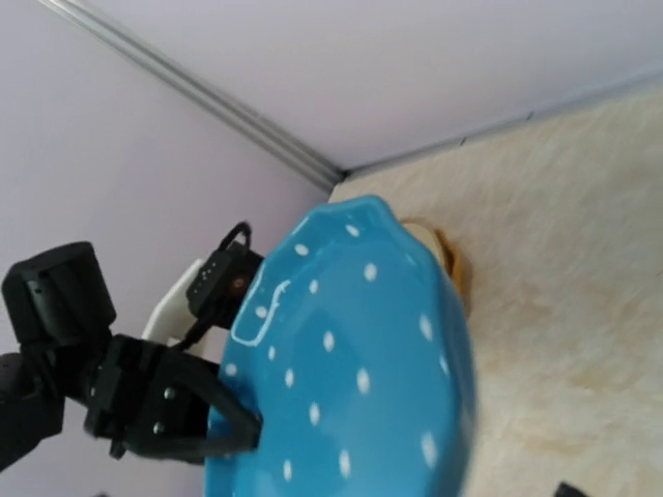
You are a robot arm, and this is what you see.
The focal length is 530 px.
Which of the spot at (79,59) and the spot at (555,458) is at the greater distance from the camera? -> the spot at (79,59)
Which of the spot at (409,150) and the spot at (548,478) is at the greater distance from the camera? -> the spot at (409,150)
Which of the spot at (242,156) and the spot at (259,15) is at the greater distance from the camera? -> the spot at (242,156)
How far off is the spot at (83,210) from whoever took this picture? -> 70.4 cm
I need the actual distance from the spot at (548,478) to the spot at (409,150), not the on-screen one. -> 52.7 cm
